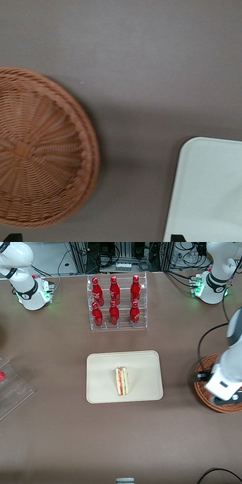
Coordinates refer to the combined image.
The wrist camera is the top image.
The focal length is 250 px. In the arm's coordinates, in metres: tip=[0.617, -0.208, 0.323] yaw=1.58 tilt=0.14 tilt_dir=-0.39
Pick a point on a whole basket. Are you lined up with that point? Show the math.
Whole basket: pixel (15, 155)
Where the gripper would land: (119, 135)
Error right in the image ≈ -0.197 m
Error up in the image ≈ -0.037 m
Image right, in the arm's axes = (cos(yaw), sin(yaw)) = (cos(1.58), sin(1.58)) = (-0.009, 1.000)
Image up, in the arm's axes = (-sin(yaw), cos(yaw)) = (-1.000, -0.009)
Move = error right * image right + error up * image up = -0.197 * (-0.009, 1.000) + (-0.037) * (-1.000, -0.009) = (0.039, -0.197) m
New position = tip + move = (0.617, -0.208) + (0.039, -0.197) = (0.656, -0.405) m
Distance to move = sqrt(0.039^2 + (-0.197)^2) = 0.201 m
Lined up (within 0.02 m)? 0.201 >= 0.02, so no
